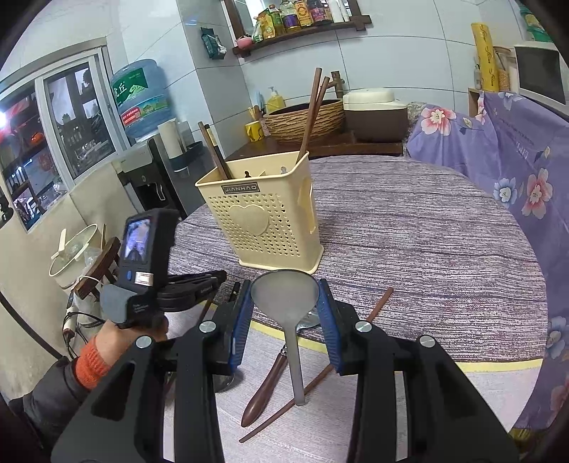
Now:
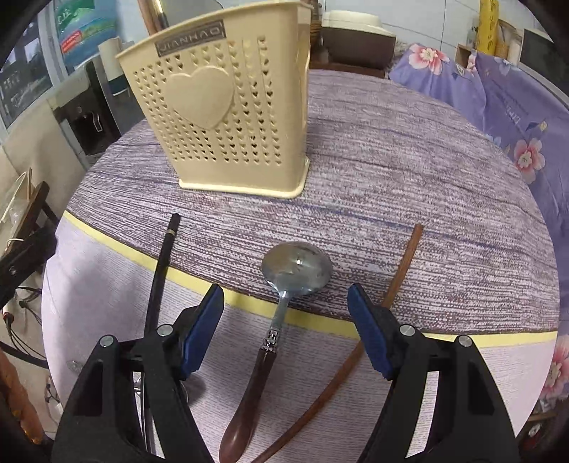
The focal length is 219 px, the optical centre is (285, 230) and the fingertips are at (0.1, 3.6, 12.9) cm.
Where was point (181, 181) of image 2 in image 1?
[241, 260]
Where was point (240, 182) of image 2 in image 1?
[278, 265]
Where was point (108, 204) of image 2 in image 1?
[185, 269]
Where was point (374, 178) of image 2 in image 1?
[365, 258]
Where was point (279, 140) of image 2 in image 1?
[296, 243]
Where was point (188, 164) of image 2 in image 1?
[245, 252]
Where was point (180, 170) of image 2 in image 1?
[240, 254]
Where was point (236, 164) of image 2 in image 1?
[274, 254]
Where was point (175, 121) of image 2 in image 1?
[237, 228]
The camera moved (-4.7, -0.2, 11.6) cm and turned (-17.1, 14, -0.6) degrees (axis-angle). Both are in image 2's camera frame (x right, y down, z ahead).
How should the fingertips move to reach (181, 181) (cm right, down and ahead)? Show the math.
Same point in image 1: (241, 260)
Lens distortion: too large to triangulate
Estimated depth ~ 20.9 cm
Right of the camera ~ -10.9 cm
Down from the camera ~ -5.2 cm
Offset = (right, down, depth) - fingertips = (-10.9, -5.2, 20.9) - (0.1, 3.6, 12.9) = (-11.0, -8.8, 8.0) cm
Between the fingers? no
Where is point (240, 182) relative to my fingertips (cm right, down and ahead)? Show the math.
Same point in image 1: (278, 265)
Lens distortion: small
Without the rotation = (278, 265) rotated by (17.1, -14, 0.6) degrees = (223, 199)
Shift in x = 223 - 240 = -17 px
Pixels from centre = 223 - 285 = -62 px
Depth = (focal length * move right - pixels from centre * move ahead) / shift = (219 * (-4.7) - (-62) * 11.6) / (-17) = (-1029.3 - (-719.2)) / (-17) = -310.1 / (-17) = 18.2 cm
Right of the camera = (x - centre x) * depth / focal length = (240 - 285) * 18.2 / 219 = -3.7 cm
Down from the camera = (y - centre y) * depth / focal length = (182 - 230) * 18.2 / 219 = -4.0 cm
Offset = (right, down, depth) - fingertips = (-3.7, -4.0, 18.2) - (0.1, 3.6, 12.9) = (-3.8, -7.6, 5.3) cm
Between the fingers? no
